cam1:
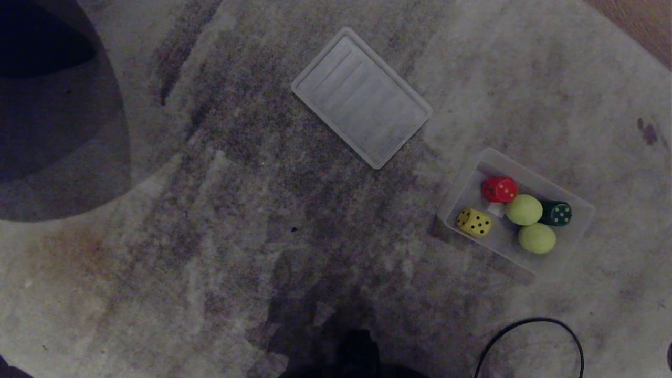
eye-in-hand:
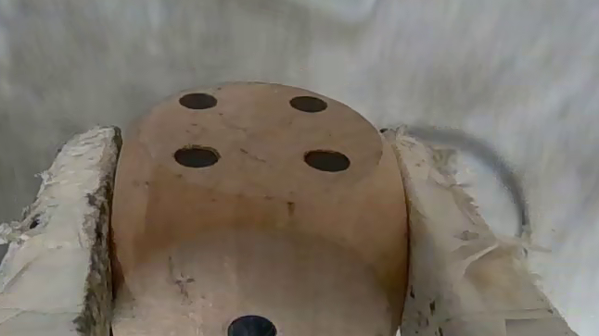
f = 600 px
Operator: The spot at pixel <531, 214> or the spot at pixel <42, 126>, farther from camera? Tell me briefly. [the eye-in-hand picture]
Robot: It would be the spot at pixel <531, 214>.
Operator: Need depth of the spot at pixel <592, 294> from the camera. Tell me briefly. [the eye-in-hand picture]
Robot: Approximately 60.7 cm.
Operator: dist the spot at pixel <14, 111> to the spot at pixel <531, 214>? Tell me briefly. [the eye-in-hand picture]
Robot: They're about 45.1 cm apart.
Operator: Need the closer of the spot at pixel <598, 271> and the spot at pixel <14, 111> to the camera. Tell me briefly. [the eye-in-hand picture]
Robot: Pretty sure it's the spot at pixel <14, 111>.
